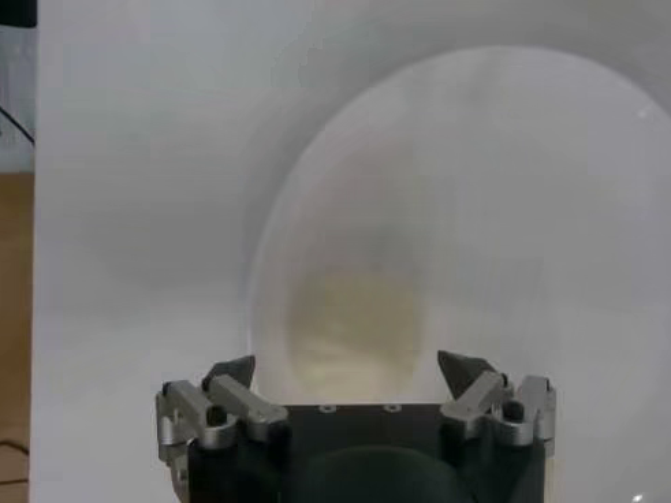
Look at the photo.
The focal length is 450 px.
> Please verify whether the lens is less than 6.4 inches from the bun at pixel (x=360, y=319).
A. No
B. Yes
A
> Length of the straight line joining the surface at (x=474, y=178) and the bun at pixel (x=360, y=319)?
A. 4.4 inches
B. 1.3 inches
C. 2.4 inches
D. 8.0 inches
A
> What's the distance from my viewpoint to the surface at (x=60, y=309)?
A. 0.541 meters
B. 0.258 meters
B
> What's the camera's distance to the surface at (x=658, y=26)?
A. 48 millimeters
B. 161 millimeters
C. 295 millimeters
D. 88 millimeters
C
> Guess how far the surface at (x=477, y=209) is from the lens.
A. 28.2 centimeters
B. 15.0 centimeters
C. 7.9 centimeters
A
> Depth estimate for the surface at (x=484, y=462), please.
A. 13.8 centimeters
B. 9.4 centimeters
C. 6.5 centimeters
A
